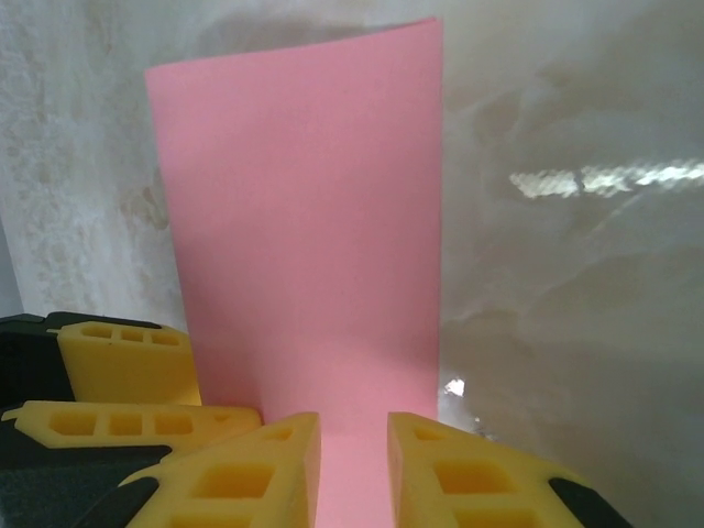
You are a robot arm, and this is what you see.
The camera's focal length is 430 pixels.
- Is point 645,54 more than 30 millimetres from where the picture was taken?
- Yes
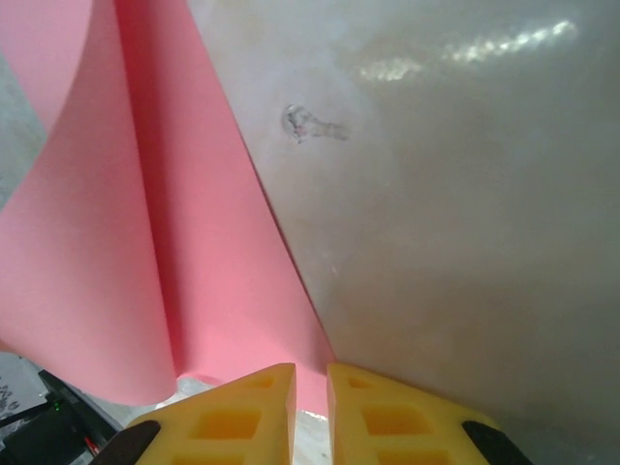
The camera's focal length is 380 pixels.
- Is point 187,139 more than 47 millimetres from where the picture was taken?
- Yes
